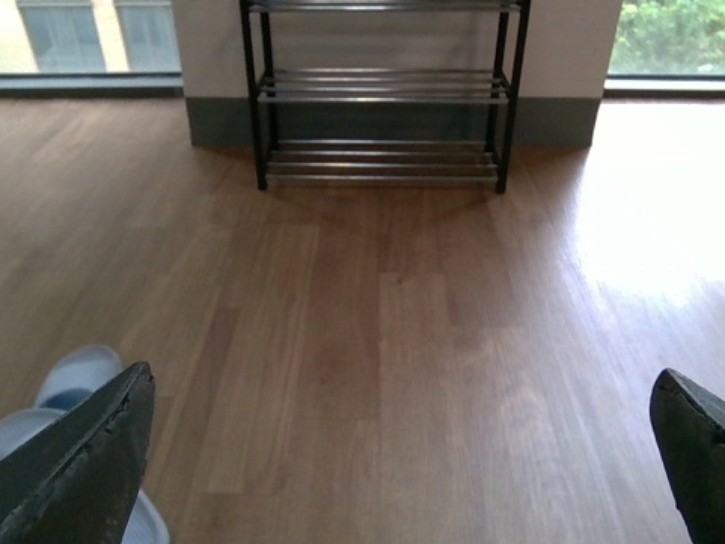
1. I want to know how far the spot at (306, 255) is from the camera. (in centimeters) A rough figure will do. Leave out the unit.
106
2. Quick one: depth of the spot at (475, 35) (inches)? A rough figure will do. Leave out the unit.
51
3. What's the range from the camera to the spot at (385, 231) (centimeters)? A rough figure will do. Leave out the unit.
113
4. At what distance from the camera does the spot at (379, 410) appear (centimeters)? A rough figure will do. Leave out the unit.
77
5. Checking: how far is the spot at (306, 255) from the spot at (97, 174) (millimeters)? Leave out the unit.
597
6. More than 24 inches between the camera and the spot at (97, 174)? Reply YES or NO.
YES
